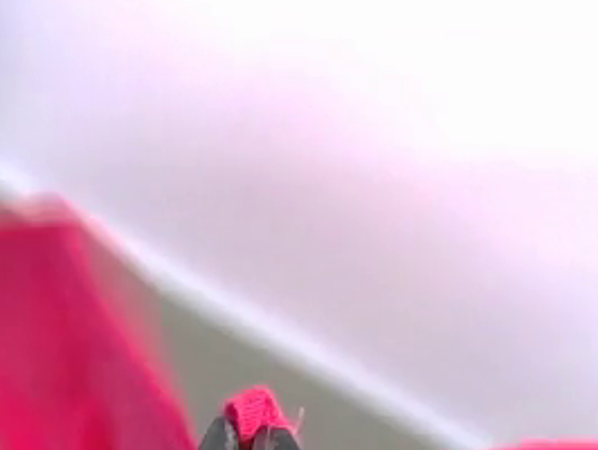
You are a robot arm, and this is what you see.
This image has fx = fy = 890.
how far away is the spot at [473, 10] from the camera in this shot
60.6 cm
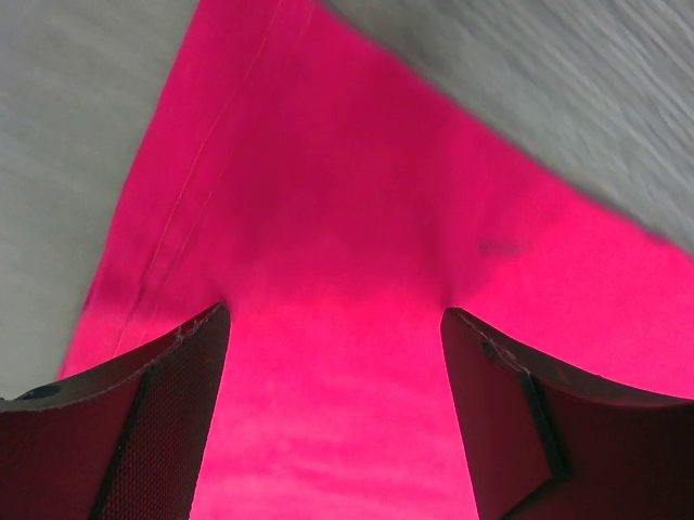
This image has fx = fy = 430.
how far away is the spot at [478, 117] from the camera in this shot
11.8 cm
